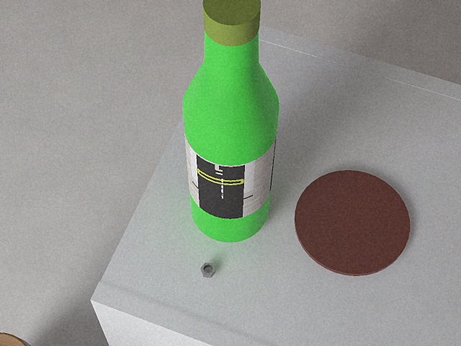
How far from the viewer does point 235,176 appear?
1.675 feet

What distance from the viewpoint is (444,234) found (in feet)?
1.978

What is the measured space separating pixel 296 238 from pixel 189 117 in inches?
6.40

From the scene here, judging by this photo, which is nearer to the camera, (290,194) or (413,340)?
(413,340)

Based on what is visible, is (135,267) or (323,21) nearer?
(135,267)

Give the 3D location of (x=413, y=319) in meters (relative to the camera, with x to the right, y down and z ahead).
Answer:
(0.131, 0.105, 0.570)

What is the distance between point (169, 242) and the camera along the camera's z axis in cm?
59.8

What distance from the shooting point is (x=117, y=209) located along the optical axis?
0.936 meters

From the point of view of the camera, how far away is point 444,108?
0.659 metres

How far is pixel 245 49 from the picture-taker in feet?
1.398

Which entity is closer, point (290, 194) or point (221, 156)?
point (221, 156)

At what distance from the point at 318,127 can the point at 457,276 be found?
6.33 inches

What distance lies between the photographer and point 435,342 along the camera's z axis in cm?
56.1

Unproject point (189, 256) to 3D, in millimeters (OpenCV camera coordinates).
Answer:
(-30, 62, 593)

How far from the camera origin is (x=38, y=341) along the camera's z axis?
0.857m

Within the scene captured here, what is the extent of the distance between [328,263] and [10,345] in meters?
0.316

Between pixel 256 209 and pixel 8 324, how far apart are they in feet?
1.381
